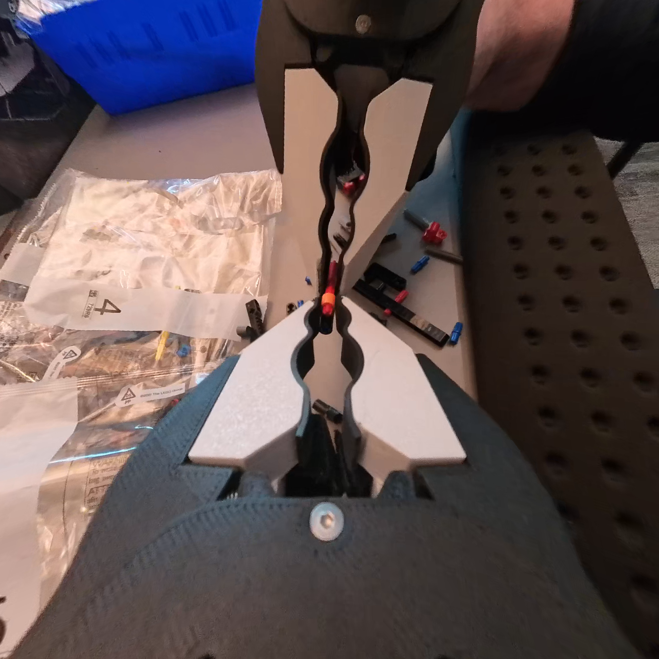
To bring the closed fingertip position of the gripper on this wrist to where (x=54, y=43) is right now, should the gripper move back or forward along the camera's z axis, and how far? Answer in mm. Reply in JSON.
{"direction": "forward", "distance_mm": 168}

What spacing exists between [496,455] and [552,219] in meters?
0.195

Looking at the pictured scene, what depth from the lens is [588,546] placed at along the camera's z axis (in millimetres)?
119

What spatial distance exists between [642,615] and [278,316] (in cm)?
23.1

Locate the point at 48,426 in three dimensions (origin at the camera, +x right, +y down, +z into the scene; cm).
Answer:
(-15.3, 5.3, 15.0)

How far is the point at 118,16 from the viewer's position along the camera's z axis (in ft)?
0.980

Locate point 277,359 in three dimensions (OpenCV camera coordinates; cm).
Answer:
(-1.7, 1.0, 9.2)

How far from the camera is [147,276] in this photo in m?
0.240

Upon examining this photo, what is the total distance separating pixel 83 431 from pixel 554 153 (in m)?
0.355

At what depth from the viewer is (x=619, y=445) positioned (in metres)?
0.131

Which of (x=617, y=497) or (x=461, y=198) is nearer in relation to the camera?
(x=617, y=497)

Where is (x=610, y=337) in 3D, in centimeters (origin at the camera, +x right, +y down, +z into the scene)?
(15.2, 0.4, 14.9)

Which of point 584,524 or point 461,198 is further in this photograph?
point 461,198

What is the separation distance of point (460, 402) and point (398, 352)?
0.084 feet

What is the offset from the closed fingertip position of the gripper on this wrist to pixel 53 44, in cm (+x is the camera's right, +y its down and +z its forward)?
(-32.1, -31.5, 16.9)

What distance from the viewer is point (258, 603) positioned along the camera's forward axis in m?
0.040

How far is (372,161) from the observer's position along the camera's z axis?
125 millimetres

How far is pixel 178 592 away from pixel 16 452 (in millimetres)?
163

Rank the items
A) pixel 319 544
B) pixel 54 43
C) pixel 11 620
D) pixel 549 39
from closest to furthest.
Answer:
pixel 319 544 → pixel 11 620 → pixel 549 39 → pixel 54 43

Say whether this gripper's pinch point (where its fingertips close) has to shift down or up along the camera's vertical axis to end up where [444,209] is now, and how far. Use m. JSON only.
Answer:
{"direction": "up", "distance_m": 0.084}

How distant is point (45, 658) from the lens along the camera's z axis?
0.038 m

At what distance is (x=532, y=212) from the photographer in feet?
0.611

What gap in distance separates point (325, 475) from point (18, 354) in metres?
0.226

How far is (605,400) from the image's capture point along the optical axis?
13.9 cm

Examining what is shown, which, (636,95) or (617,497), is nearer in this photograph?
(617,497)

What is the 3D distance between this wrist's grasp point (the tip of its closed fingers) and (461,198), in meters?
0.149

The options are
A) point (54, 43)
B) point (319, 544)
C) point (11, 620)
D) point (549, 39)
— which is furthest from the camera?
point (54, 43)
